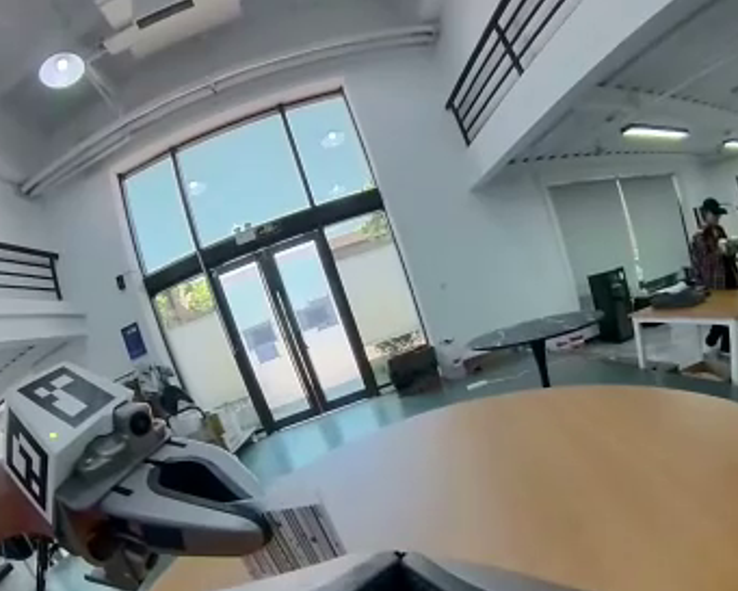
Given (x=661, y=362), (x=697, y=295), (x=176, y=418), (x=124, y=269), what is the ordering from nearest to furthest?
(x=697, y=295) < (x=661, y=362) < (x=176, y=418) < (x=124, y=269)

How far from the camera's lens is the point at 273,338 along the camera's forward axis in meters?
4.038

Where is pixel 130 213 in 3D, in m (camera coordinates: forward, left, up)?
(4.110, 3.164, 1.263)

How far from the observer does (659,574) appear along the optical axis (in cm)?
13.5

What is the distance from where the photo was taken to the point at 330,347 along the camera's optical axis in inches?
159.60

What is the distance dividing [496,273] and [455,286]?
569 millimetres

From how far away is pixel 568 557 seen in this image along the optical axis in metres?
0.197

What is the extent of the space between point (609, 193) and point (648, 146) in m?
0.953

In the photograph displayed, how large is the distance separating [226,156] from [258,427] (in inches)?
138.23

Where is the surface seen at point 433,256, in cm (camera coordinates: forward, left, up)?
(400.3, -77.0, 48.5)

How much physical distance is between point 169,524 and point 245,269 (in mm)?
4236

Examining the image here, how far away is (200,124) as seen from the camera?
4075 millimetres

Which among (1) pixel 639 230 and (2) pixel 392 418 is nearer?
(2) pixel 392 418

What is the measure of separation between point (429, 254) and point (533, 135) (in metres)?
1.727

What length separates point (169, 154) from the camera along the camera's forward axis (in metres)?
4.198

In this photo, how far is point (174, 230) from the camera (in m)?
4.103

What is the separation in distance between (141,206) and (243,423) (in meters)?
3.185

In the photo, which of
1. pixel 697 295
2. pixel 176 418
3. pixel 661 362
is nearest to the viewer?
pixel 697 295

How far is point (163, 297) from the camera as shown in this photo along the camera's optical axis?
4009 millimetres

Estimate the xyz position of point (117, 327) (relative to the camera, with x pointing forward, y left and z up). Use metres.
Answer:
(3.774, 3.227, -0.226)

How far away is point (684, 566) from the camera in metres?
0.128

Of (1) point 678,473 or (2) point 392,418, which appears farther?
(2) point 392,418

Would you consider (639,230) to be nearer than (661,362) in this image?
No
